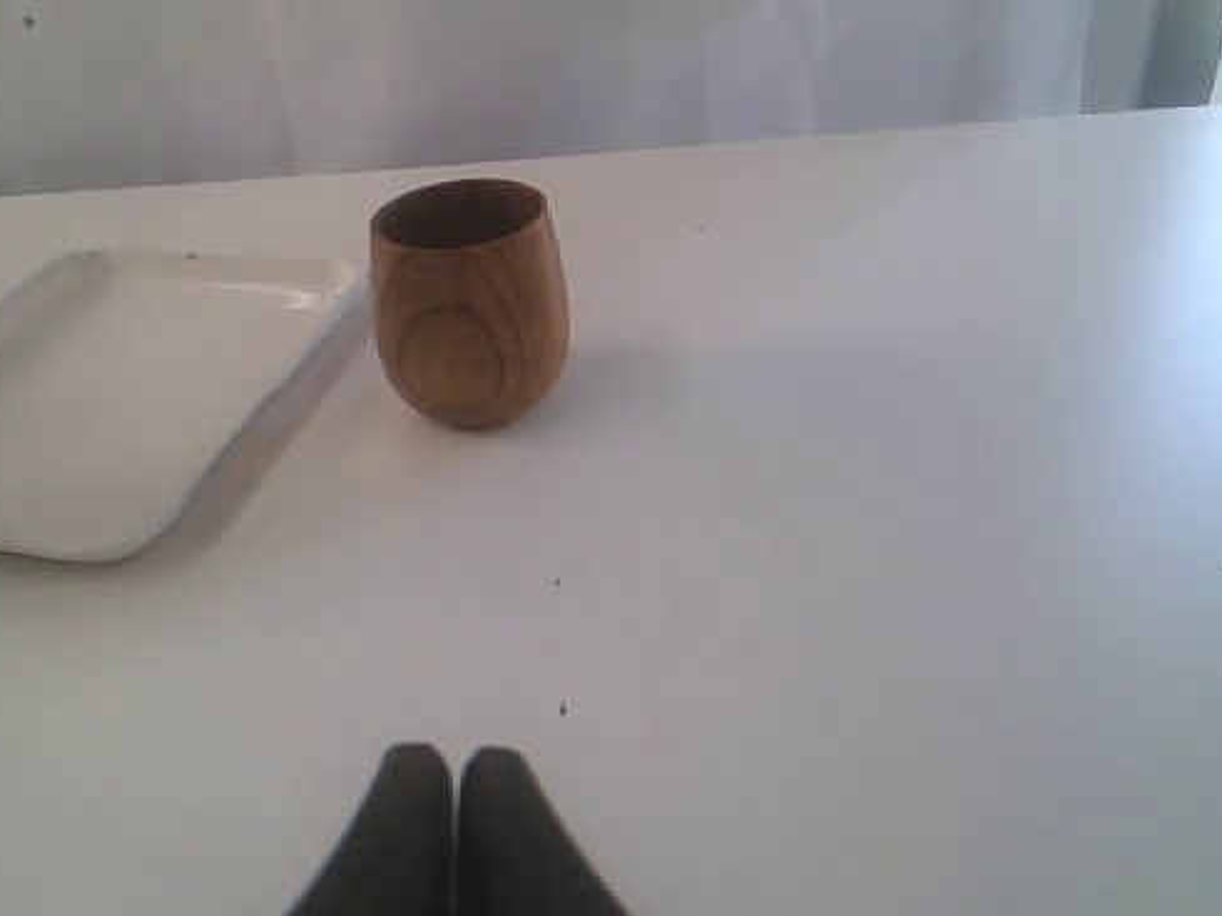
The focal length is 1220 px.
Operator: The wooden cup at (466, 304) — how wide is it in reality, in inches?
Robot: 2.9 in
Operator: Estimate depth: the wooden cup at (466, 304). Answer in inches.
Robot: 17.4 in
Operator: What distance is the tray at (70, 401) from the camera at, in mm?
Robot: 544 mm
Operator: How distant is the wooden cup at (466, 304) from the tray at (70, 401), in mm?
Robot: 202 mm
